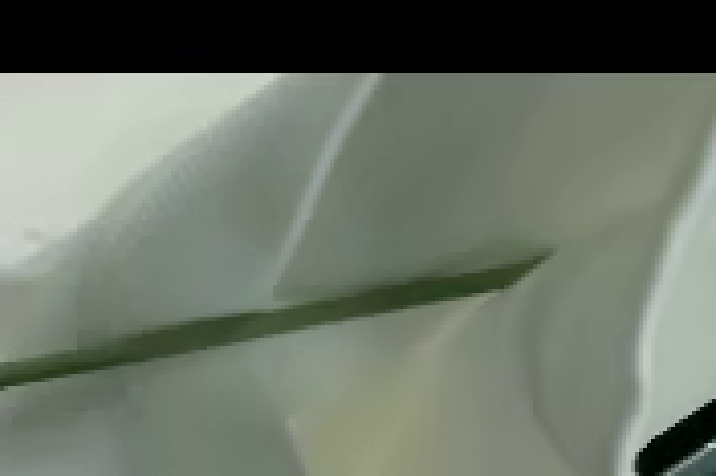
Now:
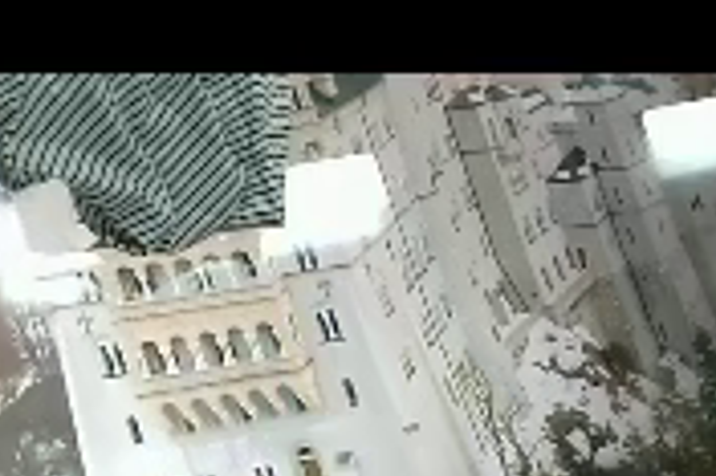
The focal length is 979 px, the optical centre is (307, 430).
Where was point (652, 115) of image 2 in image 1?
out of view
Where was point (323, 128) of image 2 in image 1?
out of view
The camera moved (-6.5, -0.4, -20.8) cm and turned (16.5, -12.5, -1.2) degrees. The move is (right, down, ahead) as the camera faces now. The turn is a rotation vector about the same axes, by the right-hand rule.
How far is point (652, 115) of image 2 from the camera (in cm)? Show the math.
Match in image 1: out of view, so can't triangulate
Depth by eye ≈ 63.8 cm
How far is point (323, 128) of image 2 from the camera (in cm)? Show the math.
Match in image 1: out of view, so can't triangulate
Depth by eye ≈ 56.0 cm
